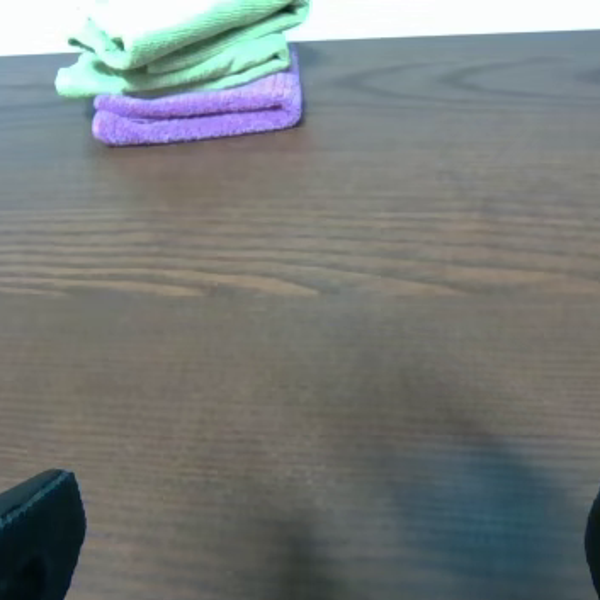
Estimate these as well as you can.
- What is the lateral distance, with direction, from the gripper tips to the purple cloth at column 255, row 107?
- Something like 5.5cm left.
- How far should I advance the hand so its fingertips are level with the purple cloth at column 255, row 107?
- Still 35.6cm.
